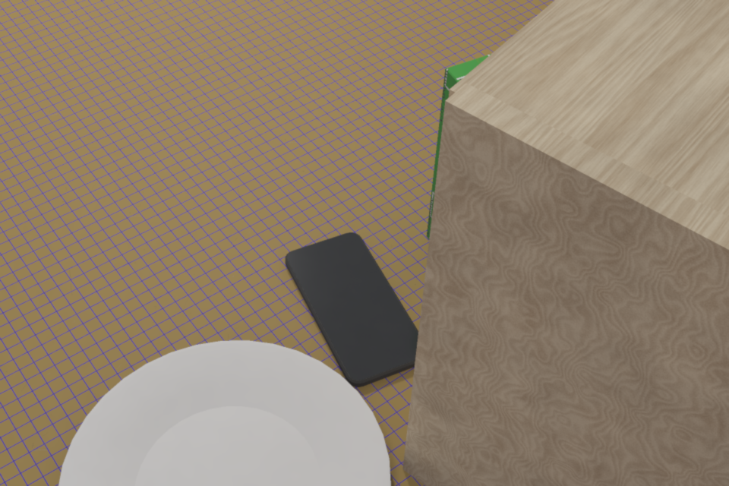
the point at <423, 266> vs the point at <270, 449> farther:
point at <423, 266>
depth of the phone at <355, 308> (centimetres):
77.6
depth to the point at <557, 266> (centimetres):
45.1
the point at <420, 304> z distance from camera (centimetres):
79.1
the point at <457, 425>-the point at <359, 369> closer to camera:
point at <457, 425>
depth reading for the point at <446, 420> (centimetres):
60.7
